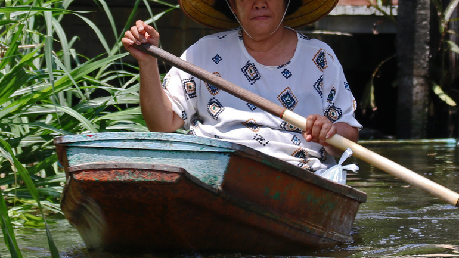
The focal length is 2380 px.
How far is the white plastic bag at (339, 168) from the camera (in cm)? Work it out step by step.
Edge pixels: (316, 174), (351, 149)
Real span ~ 17.4 cm
Span in the image = sqrt((351 - 316)**2 + (174 - 149)**2) = 43 px
Distance from the camera = focal length * real span / span in the image = 2380 * 17.4 / 43 = 963.1 cm
